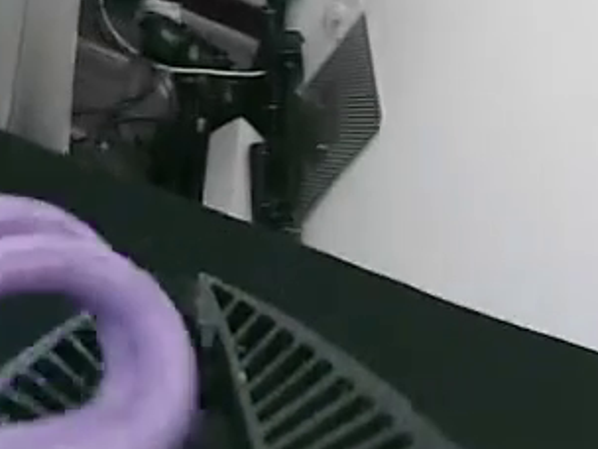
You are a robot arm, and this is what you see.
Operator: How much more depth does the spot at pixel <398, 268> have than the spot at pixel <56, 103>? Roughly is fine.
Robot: 12 inches
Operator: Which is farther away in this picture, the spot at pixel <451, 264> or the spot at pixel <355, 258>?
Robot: The spot at pixel <355, 258>
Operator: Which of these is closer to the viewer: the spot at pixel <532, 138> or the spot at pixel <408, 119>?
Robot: The spot at pixel <532, 138>
